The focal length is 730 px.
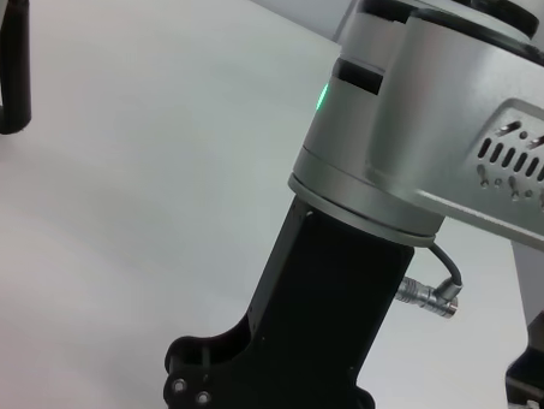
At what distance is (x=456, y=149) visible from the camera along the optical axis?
0.197 meters

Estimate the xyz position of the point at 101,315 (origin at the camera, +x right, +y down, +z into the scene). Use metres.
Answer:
(-0.085, 0.056, 0.366)

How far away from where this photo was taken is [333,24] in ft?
2.659

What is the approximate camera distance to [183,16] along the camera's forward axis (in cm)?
68.6

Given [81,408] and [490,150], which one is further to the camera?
[81,408]

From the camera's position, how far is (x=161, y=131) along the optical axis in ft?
1.699

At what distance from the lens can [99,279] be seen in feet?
1.260

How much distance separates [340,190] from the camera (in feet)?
0.732

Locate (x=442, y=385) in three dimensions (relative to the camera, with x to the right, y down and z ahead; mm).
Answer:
(99, 106, 433)

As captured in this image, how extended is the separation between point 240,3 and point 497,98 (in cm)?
61.7

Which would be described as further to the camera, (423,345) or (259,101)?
(259,101)

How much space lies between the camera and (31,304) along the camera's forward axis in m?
0.354

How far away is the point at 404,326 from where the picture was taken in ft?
1.514

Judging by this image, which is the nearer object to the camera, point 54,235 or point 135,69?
point 54,235

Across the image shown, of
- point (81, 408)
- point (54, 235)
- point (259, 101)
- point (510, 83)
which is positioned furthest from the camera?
point (259, 101)

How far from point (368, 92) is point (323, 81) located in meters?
0.495

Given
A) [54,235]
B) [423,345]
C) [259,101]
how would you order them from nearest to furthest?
[54,235]
[423,345]
[259,101]

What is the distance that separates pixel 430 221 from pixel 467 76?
0.055m

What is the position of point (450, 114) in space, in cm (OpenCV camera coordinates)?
(4.7, -2.4, 19.5)

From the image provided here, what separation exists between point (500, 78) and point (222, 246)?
0.909 feet

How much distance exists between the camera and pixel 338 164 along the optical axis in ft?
0.731

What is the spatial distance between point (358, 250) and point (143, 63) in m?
0.400

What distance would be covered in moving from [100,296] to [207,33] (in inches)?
14.55
